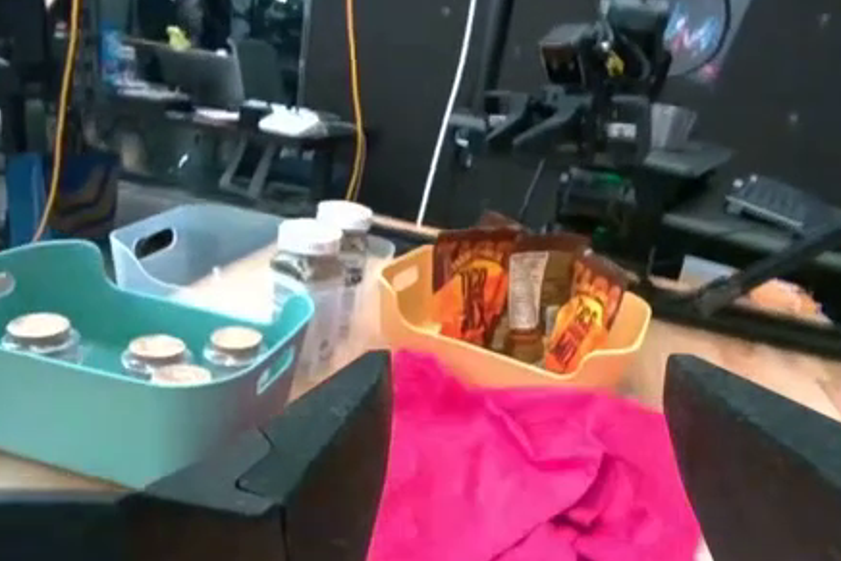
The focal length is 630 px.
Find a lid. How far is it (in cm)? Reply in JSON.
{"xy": [309, 238], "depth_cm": 44.5}
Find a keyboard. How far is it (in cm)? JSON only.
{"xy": [759, 199], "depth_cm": 114.3}
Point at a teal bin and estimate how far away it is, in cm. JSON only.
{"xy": [81, 419], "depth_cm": 31.6}
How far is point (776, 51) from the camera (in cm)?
263.1
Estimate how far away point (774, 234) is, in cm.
104.1
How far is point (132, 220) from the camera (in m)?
3.138
